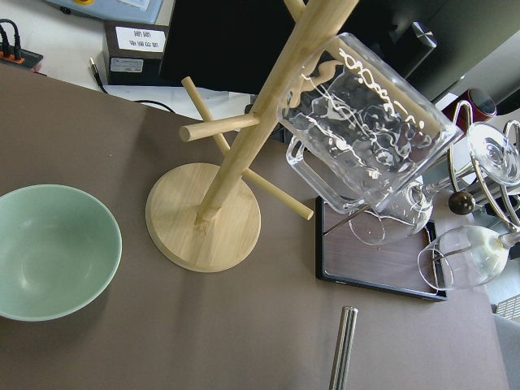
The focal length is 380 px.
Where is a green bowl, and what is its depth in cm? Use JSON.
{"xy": [60, 236], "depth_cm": 40.0}
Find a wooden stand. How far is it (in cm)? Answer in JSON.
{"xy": [203, 213], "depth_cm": 45.7}
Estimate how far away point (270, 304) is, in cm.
47.1
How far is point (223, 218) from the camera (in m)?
0.486
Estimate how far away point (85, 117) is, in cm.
49.1
